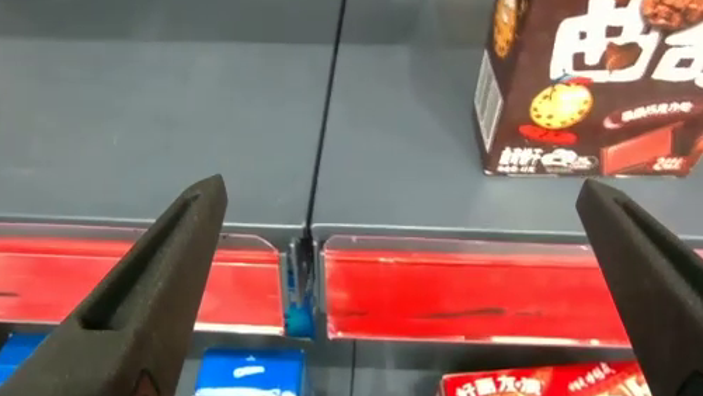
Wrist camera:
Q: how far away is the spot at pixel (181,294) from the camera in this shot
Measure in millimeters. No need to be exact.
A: About 93 mm
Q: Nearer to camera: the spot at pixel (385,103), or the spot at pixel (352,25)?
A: The spot at pixel (385,103)
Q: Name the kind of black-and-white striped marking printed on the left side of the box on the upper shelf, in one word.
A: Barcode
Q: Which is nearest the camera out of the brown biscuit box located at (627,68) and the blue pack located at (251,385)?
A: The brown biscuit box
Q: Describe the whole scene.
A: A gripper's two dark fingers reach toward grey store shelving with red strips along the front edge. A brown box with pictures of cookies and chocolate stands at the right of the mostly empty upper shelf. Below it, parts of blue packages and a red package with Chinese writing can be seen.
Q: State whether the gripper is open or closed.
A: The gripper is open, with its two fingers spread wide apart.
